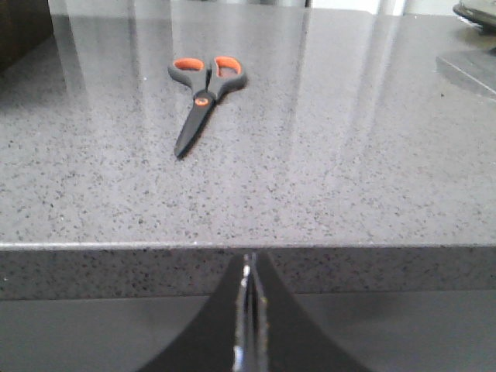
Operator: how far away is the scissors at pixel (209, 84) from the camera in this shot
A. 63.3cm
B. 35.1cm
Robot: B.
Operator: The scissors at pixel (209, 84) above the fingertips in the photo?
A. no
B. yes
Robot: B.
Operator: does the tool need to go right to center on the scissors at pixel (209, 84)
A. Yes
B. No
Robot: B.
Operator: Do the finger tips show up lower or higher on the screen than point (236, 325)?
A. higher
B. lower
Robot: A.
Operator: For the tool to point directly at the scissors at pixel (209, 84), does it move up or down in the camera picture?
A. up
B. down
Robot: A.
